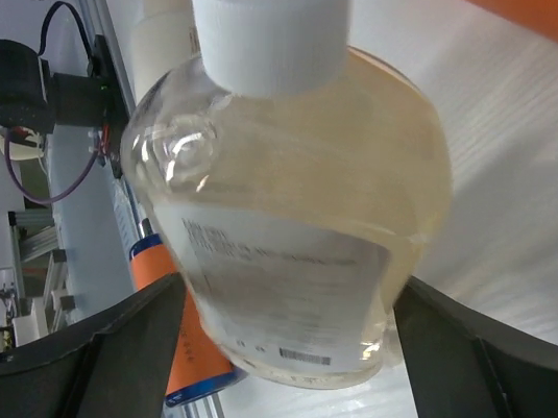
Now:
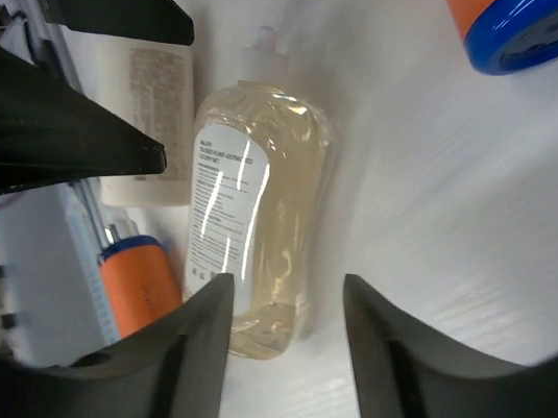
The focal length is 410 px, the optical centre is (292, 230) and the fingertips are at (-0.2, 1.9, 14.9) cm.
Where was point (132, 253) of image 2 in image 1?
[160, 249]
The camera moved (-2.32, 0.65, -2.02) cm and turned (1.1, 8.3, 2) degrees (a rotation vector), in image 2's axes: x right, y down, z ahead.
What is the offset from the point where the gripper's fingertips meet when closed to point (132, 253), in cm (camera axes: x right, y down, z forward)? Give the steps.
Match in image 1: (160, 249)
Lens distortion: small
Without the rotation = (160, 249) rotated by (-1.1, -8.3, -2) degrees = (91, 264)
Parallax in x = 91 − 132 = -41 px
Pixels from centre = 91 − 292 = -201 px
Depth = (focal length × move right − pixels from centre × move ahead) / parallax = (410 × (-2.32) − (-201) × (-2.02)) / (-41) = (-951.2 − 406.02) / (-41) = -1357.22 / (-41) = 33.1 cm
Right of the camera = (x − centre x) × depth / focal length = (132 − 292) × 33.1 / 410 = -12.9 cm
Down from the camera = (y − centre y) × depth / focal length = (253 − 230) × 33.1 / 410 = 1.9 cm
From the fingertips = (right, down, depth) − fingertips = (-12.9, 1.9, 33.1) − (-0.2, 1.9, 14.9) = (-12.7, 0.0, 18.2) cm
Would the fingertips close on that exact spot? no
